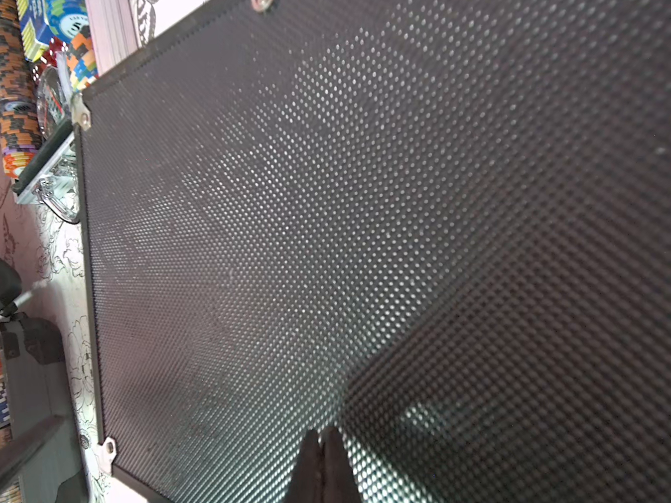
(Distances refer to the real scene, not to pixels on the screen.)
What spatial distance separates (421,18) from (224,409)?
5.32 inches

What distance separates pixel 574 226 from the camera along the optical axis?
0.071m

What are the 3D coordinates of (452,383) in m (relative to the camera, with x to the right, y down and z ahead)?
(0.029, 0.031, 0.084)

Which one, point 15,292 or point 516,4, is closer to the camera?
point 516,4

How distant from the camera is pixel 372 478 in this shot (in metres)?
0.095

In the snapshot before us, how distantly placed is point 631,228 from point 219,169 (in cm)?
12.0

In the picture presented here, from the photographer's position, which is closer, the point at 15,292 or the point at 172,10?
the point at 172,10

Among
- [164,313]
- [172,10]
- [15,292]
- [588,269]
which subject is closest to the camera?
[588,269]

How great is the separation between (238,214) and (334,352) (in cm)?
5.8

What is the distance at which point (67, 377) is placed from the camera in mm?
354

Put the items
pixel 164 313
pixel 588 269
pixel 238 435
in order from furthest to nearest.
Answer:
pixel 164 313, pixel 238 435, pixel 588 269

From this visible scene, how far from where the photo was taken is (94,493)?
13.30 inches

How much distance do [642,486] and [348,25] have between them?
12.0 centimetres

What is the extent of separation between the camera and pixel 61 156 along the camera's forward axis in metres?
0.272

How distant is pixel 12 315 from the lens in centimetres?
34.1

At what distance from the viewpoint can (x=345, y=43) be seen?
0.097m

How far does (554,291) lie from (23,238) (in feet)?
1.852

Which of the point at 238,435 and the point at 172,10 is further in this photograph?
the point at 172,10

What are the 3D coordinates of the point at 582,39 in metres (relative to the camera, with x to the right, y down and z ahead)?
(0.049, -0.040, 0.070)

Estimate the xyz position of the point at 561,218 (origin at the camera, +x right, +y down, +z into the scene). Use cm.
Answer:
(4.7, -0.6, 7.2)

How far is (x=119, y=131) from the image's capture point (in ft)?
0.539

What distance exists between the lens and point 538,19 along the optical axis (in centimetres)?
7.4

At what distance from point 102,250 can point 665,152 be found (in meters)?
0.220
